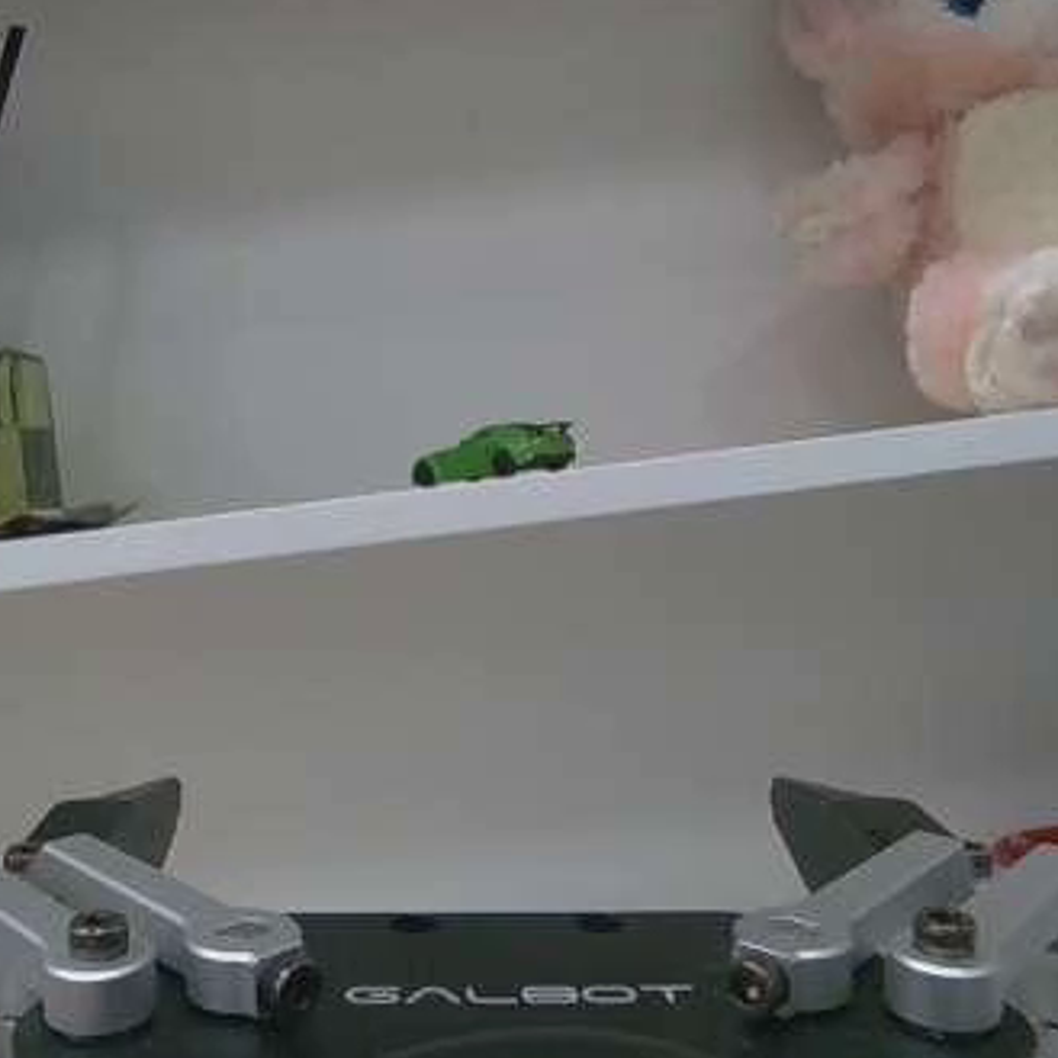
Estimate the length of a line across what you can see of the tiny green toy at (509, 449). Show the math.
True size ≈ 7.5 cm
Edge pixels: (417, 461), (573, 441)
Size in pixels = sqrt((573 - 417)^2 + (461 - 441)^2) = 157 px
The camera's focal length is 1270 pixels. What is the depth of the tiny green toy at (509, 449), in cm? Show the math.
Depth = focal length * true size / size in pixels = 1270 * 7.5 / 157 = 60.7 cm
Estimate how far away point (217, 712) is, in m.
0.713
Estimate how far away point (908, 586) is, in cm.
70.8
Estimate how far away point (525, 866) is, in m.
0.713
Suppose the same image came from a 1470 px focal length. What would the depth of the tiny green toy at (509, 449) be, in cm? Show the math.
Depth = focal length * true size / size in pixels = 1470 * 7.5 / 157 = 70.2 cm
